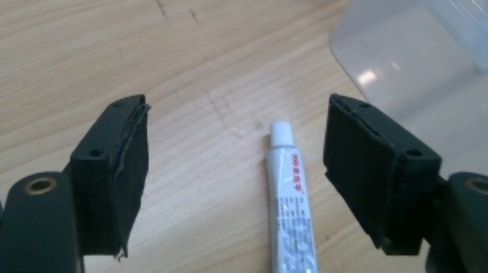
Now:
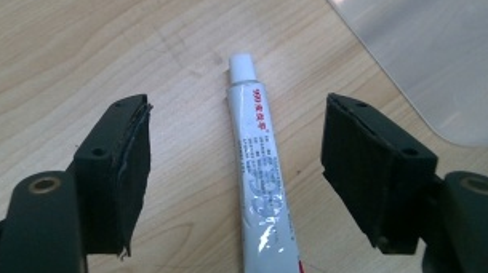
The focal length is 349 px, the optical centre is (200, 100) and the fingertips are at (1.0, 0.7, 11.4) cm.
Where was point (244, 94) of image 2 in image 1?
[283, 157]
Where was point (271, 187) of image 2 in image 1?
[303, 247]
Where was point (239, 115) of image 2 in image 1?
[277, 175]
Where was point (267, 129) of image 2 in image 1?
[302, 192]
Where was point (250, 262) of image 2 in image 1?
out of view
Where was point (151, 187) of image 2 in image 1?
[186, 234]
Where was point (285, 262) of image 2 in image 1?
out of view
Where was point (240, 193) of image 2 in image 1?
[273, 251]
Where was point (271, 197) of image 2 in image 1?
[303, 257]
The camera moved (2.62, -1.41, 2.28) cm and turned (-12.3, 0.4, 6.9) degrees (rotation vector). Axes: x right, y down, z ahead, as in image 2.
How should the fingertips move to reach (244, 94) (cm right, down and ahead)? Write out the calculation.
In image 1: (283, 157)
Lens distortion: small
With the camera's turn undone = (283, 157) rotated by (12.3, -0.4, -6.9) degrees = (281, 72)
Shift in x = 281 − 244 = 37 px
Pixels from centre = 281 − 200 = 81 px
Depth = (focal length × move right − pixels from centre × move ahead) / shift = (349 × 2.62 − 81 × 2.28) / 37 = (914.38 − 184.68) / 37 = 729.7 / 37 = 19.7 cm
Right of the camera = (x − centre x) × depth / focal length = (244 − 200) × 19.7 / 349 = 2.5 cm
Down from the camera = (y − centre y) × depth / focal length = (94 − 100) × 19.7 / 349 = -0.3 cm
Offset = (right, down, depth) − fingertips = (2.5, -0.3, 19.7) − (1.0, 0.7, 11.4) = (1.5, -1.0, 8.3) cm
If I closed now, would that point be between the fingertips? no
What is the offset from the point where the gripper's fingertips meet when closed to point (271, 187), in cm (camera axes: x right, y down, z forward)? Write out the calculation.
In image 1: (303, 247)
Lens distortion: small
With the camera's turn undone = (303, 247) rotated by (12.3, -0.4, -6.9) degrees = (306, 153)
Shift in x = 306 − 271 = 35 px
Pixels from centre = 306 − 200 = 106 px
Depth = (focal length × move right − pixels from centre × move ahead) / shift = (349 × 2.62 − 106 × 2.28) / 35 = (914.38 − 241.68) / 35 = 672.7 / 35 = 19.2 cm
Right of the camera = (x − centre x) × depth / focal length = (271 − 200) × 19.2 / 349 = 3.9 cm
Down from the camera = (y − centre y) × depth / focal length = (187 − 100) × 19.2 / 349 = 4.8 cm
Offset = (right, down, depth) − fingertips = (3.9, 4.8, 19.2) − (1.0, 0.7, 11.4) = (2.9, 4.1, 7.8) cm
If I closed now, would that point be between the fingertips? no
